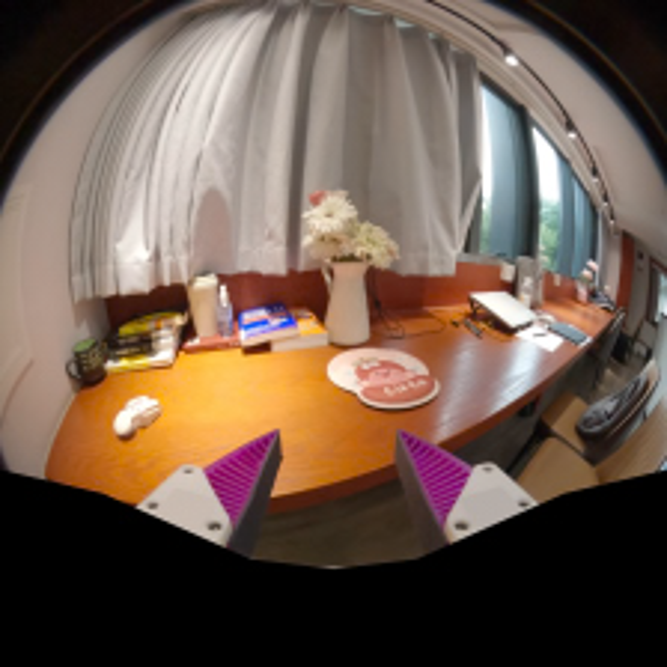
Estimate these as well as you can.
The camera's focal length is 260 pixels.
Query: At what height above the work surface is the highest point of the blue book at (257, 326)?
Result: 6.0 cm
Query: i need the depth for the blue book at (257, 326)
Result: 65.6 cm
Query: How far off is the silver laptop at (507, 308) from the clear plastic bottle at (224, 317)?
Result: 102.4 cm
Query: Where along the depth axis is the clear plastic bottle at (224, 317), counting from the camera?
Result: 62.4 cm
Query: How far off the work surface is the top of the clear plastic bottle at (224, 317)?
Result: 13.1 cm
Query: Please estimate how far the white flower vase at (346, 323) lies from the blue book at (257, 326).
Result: 23.1 cm
